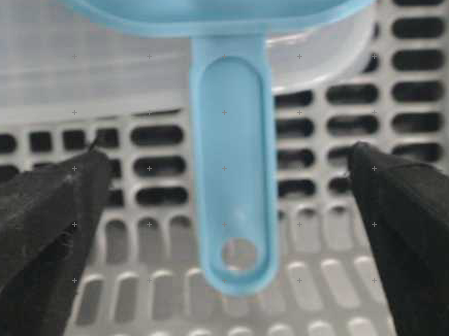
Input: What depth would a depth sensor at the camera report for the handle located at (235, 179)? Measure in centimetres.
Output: 20.6 cm.
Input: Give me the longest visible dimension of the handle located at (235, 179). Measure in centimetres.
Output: 8.1 cm.
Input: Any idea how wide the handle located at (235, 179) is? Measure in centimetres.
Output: 2.5 cm.
